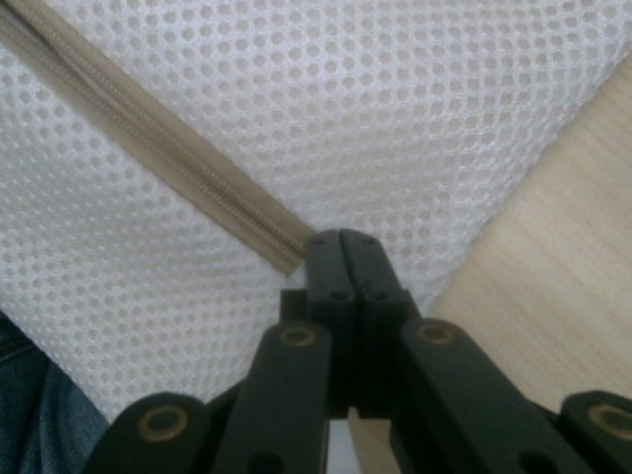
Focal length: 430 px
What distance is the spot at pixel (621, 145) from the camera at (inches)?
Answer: 4.2 in
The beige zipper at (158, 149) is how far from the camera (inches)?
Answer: 4.3 in
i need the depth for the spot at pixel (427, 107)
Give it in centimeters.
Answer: 11.0 cm
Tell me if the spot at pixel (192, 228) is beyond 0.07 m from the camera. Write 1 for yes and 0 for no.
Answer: 1
